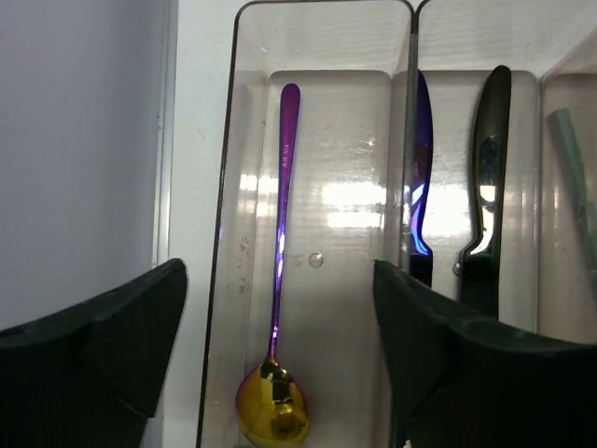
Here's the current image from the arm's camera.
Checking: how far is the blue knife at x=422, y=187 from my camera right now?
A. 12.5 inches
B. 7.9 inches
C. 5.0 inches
B
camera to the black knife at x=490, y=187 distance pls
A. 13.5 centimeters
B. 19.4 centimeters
B
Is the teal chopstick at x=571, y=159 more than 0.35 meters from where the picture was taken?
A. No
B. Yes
A
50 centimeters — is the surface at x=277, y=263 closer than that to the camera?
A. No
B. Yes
B
